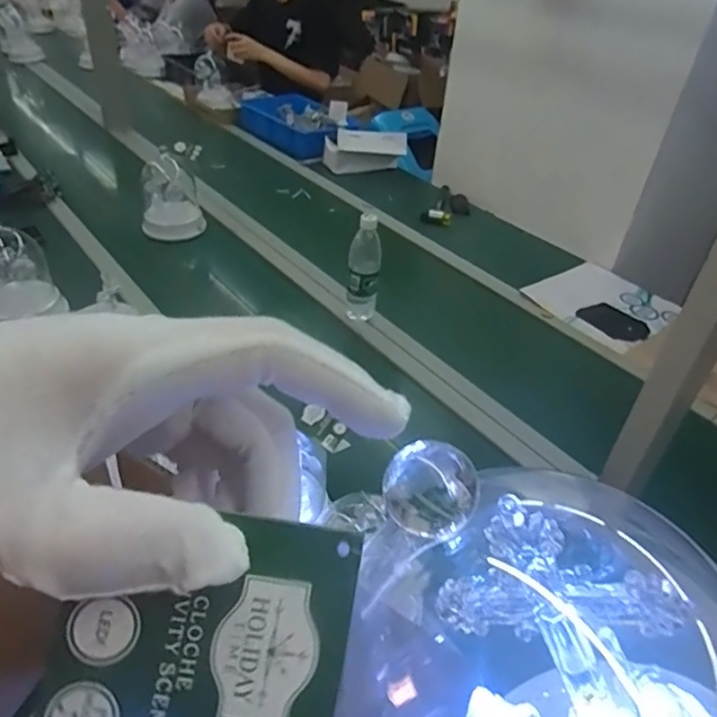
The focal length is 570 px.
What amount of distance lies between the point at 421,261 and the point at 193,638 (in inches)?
56.63

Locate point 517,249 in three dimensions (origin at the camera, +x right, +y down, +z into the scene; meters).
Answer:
(0.441, -0.302, 1.574)

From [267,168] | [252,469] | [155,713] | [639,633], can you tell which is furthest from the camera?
[267,168]

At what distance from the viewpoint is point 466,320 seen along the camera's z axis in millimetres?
1396

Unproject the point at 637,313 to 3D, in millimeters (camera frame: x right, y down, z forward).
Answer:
(647, -105, 1315)

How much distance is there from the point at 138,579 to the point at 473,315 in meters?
1.311

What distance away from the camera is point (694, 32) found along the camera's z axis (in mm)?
1188

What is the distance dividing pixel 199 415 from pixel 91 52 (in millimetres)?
2664

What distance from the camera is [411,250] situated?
1.548m

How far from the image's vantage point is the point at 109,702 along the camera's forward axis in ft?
0.453

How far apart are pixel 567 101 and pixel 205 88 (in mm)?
1401

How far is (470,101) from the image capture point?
1641 mm

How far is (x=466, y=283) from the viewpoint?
1.438 m

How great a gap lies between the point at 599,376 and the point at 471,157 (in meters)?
0.830

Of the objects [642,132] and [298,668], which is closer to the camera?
[298,668]

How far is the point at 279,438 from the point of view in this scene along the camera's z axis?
169mm

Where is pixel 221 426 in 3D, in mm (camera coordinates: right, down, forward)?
(-40, 20, 166)

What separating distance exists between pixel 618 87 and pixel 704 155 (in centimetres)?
26.2

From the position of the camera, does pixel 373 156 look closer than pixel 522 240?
No

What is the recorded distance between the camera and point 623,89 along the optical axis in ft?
4.480

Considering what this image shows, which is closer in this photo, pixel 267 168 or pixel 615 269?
pixel 615 269

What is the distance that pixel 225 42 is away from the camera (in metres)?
2.195

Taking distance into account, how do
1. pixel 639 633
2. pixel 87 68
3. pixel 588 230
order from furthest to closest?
pixel 87 68
pixel 588 230
pixel 639 633
